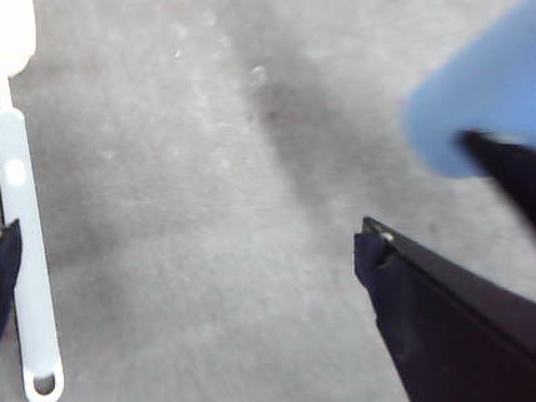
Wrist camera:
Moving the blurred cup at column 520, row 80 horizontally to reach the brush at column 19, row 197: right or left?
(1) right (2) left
2
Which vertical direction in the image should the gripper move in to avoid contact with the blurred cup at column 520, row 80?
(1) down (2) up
1
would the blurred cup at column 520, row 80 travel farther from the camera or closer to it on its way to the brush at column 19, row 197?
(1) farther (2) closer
1
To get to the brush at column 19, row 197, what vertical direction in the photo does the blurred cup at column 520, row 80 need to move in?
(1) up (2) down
2
